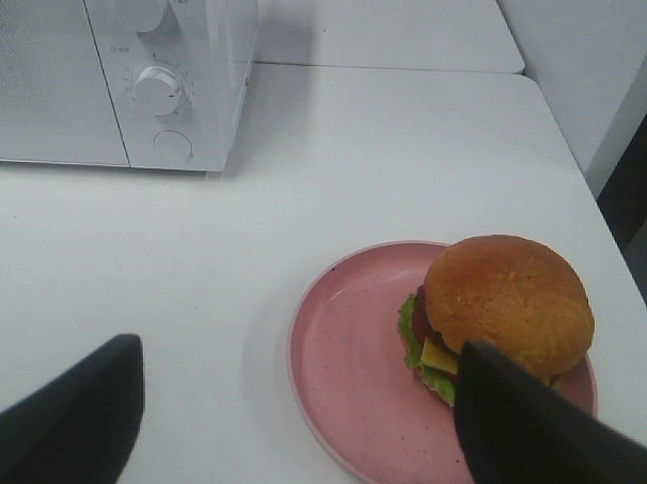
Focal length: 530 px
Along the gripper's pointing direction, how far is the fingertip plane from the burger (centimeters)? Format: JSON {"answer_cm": 17.0}
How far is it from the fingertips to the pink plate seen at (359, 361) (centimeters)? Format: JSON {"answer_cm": 26.7}
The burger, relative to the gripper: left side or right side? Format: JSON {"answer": "right"}
